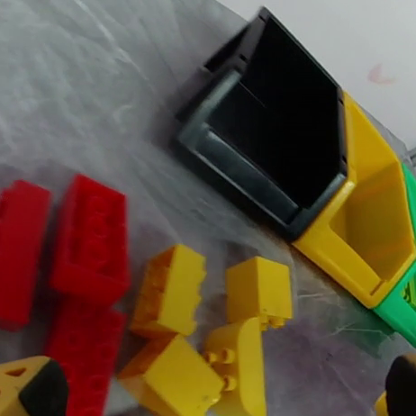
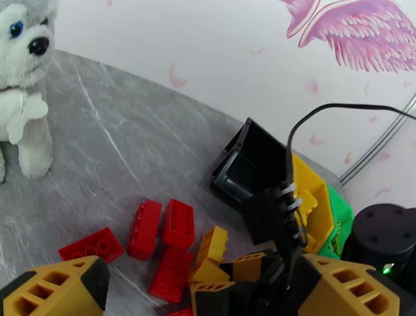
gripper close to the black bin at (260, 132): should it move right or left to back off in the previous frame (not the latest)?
left
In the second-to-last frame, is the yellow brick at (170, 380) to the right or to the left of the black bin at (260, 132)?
left
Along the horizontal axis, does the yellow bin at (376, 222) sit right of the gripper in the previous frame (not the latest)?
yes
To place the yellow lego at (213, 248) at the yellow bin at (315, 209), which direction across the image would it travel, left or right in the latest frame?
right
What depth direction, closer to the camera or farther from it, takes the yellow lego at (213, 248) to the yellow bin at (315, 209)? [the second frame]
farther
